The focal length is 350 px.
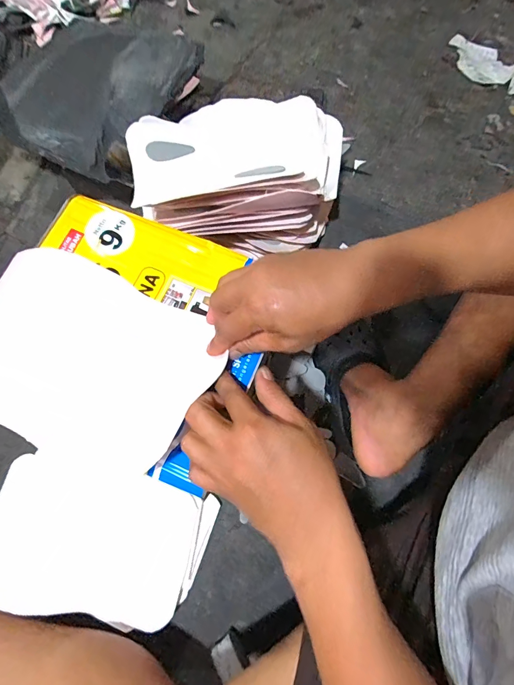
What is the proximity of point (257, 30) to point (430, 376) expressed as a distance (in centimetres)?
89.7

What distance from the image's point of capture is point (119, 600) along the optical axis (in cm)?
44.2

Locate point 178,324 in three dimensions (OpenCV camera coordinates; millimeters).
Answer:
(-80, -19, 354)

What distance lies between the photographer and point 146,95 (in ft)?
1.936

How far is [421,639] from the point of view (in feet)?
1.075

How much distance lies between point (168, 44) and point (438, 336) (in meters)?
0.683

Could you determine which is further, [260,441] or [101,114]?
[101,114]

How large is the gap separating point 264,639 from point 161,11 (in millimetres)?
1272

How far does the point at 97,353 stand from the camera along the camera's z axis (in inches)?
13.70

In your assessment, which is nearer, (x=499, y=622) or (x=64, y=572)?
(x=499, y=622)

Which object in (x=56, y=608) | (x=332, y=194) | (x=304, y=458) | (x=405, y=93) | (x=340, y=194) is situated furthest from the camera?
(x=405, y=93)

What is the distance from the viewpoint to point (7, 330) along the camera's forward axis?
34.0cm

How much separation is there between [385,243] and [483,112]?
0.699m

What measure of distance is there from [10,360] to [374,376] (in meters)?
0.420

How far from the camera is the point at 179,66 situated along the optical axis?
1.981 feet

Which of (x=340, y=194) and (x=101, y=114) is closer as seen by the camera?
(x=101, y=114)

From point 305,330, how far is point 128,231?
0.230m

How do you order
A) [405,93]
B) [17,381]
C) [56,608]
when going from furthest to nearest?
[405,93], [56,608], [17,381]

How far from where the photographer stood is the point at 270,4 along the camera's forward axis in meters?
0.833

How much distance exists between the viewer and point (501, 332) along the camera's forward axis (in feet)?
1.263

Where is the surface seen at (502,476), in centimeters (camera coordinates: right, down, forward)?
(21.2, 11.6, 30.0)

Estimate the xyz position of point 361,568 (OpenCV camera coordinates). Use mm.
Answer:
(68, 148, 228)

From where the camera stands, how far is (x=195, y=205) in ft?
1.673
